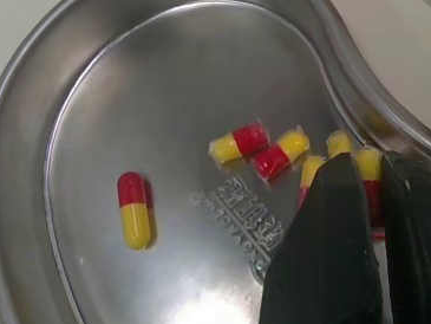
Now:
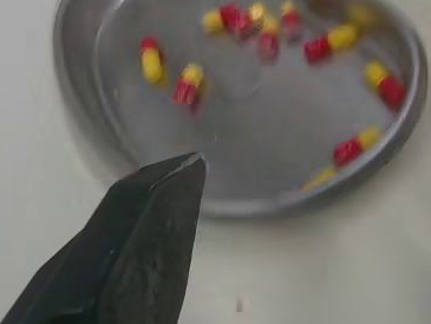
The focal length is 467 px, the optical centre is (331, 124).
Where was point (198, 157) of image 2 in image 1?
on the gripper
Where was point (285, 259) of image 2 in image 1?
out of view
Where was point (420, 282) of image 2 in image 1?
out of view
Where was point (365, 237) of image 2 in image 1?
out of view
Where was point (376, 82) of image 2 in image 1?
out of view
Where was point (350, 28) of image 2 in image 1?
out of view
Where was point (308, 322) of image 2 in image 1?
out of view
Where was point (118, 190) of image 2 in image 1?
on the gripper
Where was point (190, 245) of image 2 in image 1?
on the gripper
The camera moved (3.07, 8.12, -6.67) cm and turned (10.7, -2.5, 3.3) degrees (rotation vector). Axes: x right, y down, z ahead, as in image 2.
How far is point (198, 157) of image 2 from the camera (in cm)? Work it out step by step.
In image 1: it moves with the camera, so can't triangulate
Depth by eye ≈ 9.7 cm
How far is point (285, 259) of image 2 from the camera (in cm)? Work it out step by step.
In image 1: out of view, so can't triangulate
Depth by eye ≈ 15.5 cm
